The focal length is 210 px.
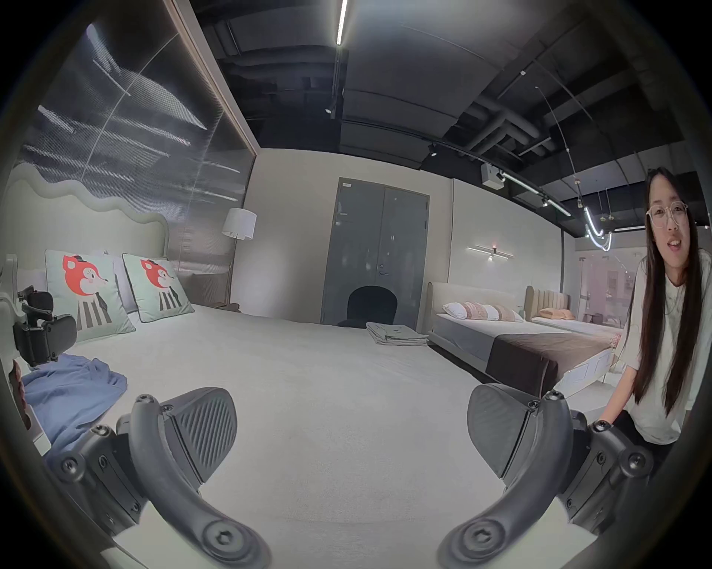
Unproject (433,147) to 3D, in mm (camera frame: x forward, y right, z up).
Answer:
(2161, 966, 1721)

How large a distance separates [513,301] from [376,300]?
2807mm

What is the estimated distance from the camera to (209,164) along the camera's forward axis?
65.22 inches

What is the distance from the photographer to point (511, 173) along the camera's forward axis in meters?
2.327

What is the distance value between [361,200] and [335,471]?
122.14 inches

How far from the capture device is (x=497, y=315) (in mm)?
2620

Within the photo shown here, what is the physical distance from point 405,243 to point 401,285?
2.025ft

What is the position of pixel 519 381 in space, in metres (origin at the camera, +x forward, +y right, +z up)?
(1.167, 1.234, -0.723)

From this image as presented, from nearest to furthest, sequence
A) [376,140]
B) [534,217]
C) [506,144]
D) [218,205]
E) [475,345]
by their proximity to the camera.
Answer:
[475,345] → [218,205] → [376,140] → [506,144] → [534,217]

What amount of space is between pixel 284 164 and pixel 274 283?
6.038 feet

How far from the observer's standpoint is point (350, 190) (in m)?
2.918

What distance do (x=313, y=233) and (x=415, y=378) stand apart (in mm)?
2562

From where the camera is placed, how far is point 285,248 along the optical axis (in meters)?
2.824

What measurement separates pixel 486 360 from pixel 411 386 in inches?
57.99

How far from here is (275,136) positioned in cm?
274.7

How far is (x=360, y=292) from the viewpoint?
7.047 ft

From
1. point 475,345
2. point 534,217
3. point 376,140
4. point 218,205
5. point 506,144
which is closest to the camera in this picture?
point 475,345

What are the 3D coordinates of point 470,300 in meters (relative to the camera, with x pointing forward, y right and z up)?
(2.941, 1.761, -0.231)

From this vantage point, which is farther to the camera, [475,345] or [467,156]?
[467,156]

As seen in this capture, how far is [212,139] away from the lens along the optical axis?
1.541 metres

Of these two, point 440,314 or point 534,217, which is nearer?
point 440,314

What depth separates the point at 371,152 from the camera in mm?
2800

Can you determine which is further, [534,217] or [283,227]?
[534,217]
